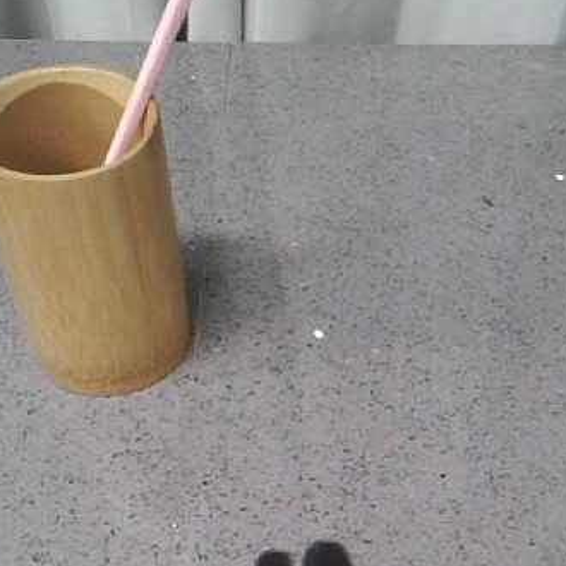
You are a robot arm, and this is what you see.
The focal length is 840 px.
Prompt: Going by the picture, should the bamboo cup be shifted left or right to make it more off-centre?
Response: left

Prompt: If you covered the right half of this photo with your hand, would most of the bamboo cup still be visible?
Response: yes

